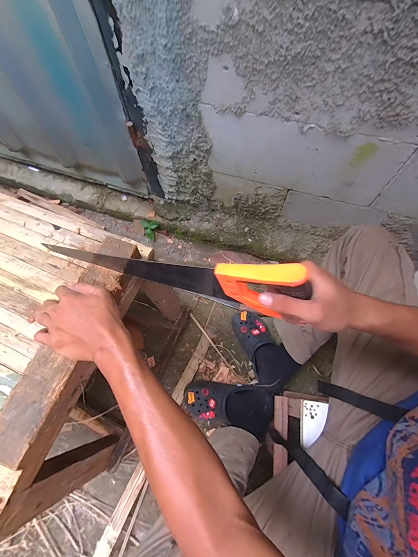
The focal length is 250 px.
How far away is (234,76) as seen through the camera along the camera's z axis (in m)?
0.522

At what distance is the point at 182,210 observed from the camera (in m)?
0.940

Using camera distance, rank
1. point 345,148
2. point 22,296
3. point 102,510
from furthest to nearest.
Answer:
point 102,510
point 345,148
point 22,296

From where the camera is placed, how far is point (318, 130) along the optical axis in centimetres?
55.7

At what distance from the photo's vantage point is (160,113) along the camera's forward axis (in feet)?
2.096

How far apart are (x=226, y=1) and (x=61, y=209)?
0.936m

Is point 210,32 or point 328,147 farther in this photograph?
point 328,147

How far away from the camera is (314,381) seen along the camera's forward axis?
2.444 ft

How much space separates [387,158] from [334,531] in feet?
2.323

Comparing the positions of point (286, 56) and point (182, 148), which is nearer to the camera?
point (286, 56)

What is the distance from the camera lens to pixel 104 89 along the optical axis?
62.8 cm

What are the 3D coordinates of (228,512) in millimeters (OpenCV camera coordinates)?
(18, 227, 239)

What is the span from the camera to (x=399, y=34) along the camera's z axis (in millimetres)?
389

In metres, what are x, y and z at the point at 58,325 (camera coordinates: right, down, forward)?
(-0.202, 0.063, 0.330)

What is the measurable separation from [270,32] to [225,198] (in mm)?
448

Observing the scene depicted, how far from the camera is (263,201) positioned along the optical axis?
80.6cm

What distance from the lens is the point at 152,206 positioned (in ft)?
3.199

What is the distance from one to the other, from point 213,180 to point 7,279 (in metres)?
0.606

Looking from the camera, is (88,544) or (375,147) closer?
(375,147)

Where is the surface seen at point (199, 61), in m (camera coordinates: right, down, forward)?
(-0.019, -0.456, 0.517)

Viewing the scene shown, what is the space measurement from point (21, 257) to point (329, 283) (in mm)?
530

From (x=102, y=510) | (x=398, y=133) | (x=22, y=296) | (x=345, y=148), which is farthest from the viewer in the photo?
(x=102, y=510)

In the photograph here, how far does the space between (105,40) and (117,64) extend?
0.043 meters
